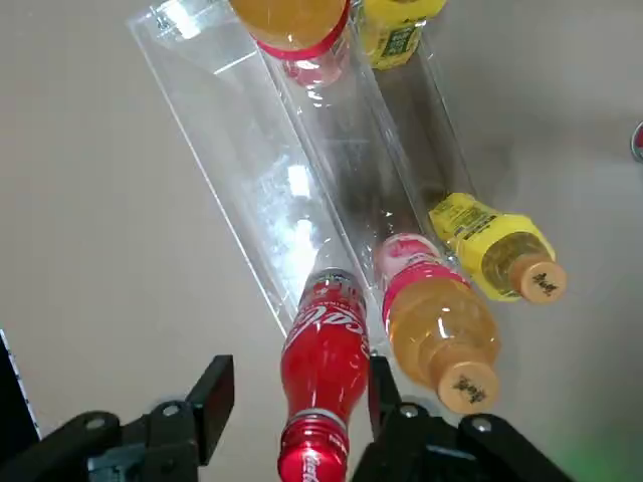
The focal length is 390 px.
Camera distance of the pale cap located at (467, 386) in inches? Answer in a sentence. Seen from the camera, the pale cap located at (467, 386) lies at a depth of 7.3 in.
For alignment with the pale cap located at (467, 386), would you move the gripper left or right? Answer in a sentence. Measured against the claw, the pale cap located at (467, 386) lies right.
From fingertips to the red cap located at (313, 461), what's the distance in inches? Reply in plain English. Straight-line range from the fingertips to the red cap located at (313, 461): 1.3 in.
